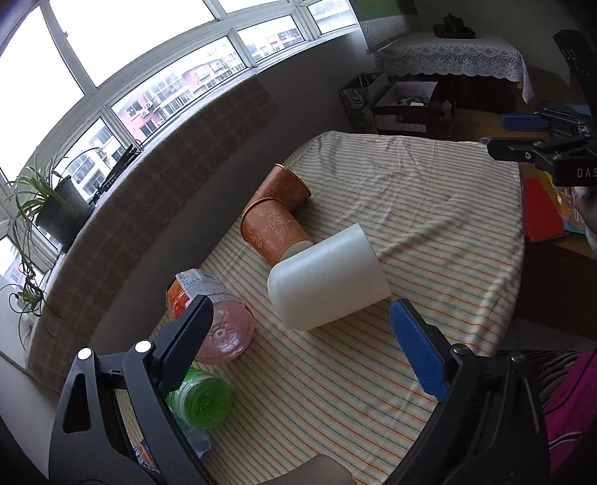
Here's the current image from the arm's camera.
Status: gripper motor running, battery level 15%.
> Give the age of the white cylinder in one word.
Unknown
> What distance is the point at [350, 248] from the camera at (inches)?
6.9 inches.
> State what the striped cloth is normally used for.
Covering a table
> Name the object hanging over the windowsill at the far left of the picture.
It is a potted plant with long, thin green leaves.
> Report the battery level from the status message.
15%
